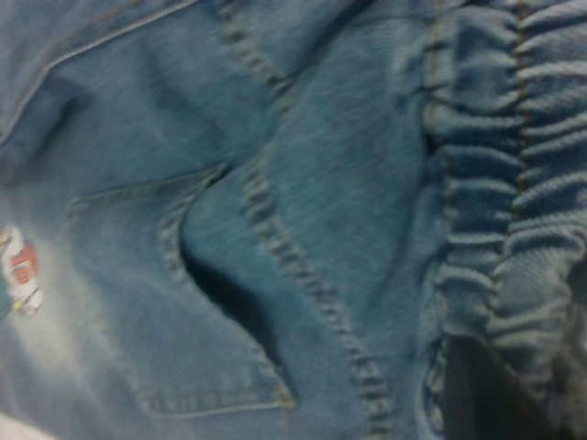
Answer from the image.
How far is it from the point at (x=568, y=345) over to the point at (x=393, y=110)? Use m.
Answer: It's about 0.067 m.
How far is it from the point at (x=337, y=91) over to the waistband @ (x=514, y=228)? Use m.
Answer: It's about 0.057 m.
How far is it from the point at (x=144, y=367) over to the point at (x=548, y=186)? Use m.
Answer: It's about 0.201 m.
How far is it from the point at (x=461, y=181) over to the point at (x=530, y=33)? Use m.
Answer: It's about 0.036 m.
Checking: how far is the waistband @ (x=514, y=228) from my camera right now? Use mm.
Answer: About 128 mm.
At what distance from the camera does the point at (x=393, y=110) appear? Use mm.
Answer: Somewhere near 140 mm.
